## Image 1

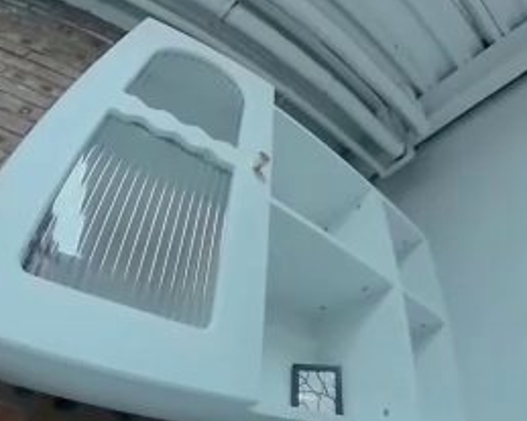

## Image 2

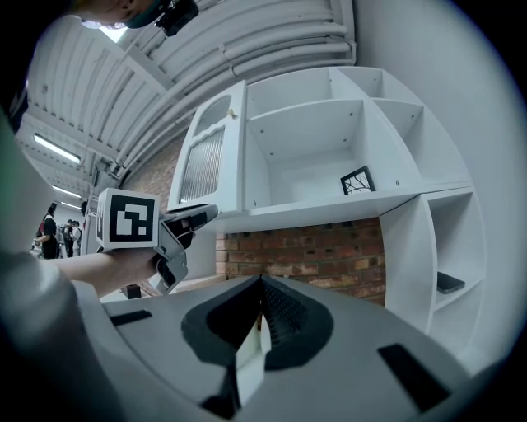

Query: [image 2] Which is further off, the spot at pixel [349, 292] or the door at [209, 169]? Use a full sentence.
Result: Ranking the spot at pixel [349, 292] and the door at [209, 169] by depth, the farther comes out as the spot at pixel [349, 292].
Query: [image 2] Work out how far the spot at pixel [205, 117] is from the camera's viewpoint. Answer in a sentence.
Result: The distance from the camera to the spot at pixel [205, 117] comes out to 0.46 m.
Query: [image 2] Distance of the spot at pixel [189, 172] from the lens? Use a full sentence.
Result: Along the camera's viewing axis, the spot at pixel [189, 172] is 0.37 m out.
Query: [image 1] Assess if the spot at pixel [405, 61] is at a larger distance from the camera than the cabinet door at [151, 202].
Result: yes
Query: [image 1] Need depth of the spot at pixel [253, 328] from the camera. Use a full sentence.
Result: Looking through the camera, the spot at pixel [253, 328] is about 0.29 m away.
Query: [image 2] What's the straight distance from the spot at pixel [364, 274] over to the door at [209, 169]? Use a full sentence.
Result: Measured point to point, the spot at pixel [364, 274] and the door at [209, 169] are 0.66 m apart.
